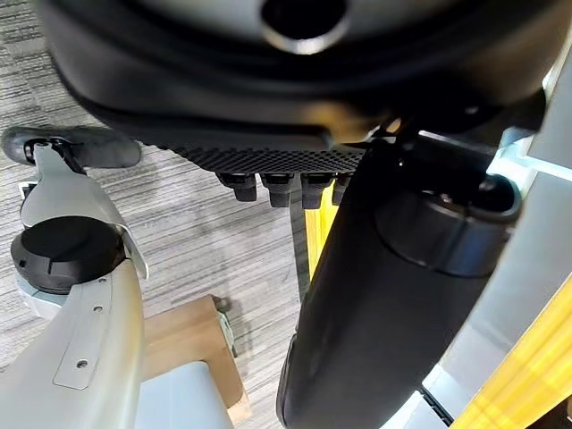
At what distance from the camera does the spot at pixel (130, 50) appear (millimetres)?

Around 41 millimetres.

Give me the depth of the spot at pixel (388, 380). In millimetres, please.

Around 70 millimetres.

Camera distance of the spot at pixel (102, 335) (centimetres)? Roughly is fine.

Around 21 centimetres.

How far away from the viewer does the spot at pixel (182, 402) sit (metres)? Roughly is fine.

Around 0.52 metres.

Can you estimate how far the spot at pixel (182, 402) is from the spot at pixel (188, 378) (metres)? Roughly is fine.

Around 0.05 metres.

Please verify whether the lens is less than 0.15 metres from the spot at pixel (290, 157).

Yes.

